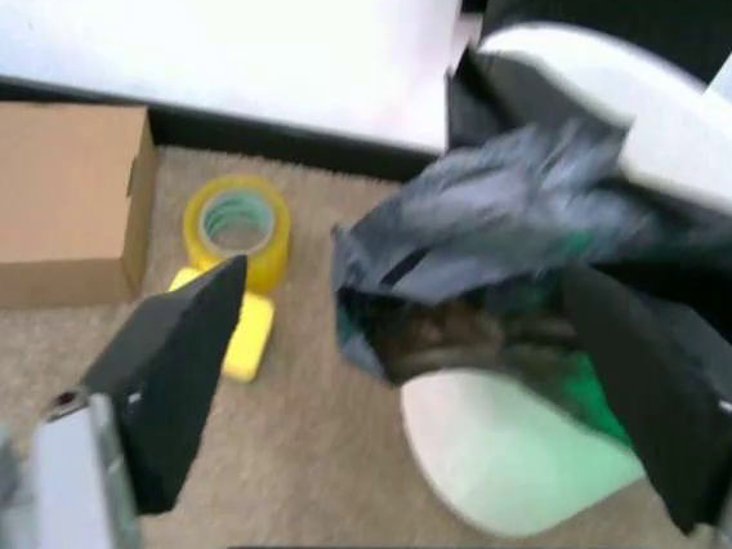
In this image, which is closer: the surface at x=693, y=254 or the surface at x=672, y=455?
the surface at x=672, y=455
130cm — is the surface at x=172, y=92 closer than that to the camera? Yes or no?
yes
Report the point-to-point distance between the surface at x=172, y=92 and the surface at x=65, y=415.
57.4cm
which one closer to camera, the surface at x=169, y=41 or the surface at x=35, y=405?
the surface at x=35, y=405
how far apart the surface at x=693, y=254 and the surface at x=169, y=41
56.7cm
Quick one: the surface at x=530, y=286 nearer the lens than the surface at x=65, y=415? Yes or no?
no
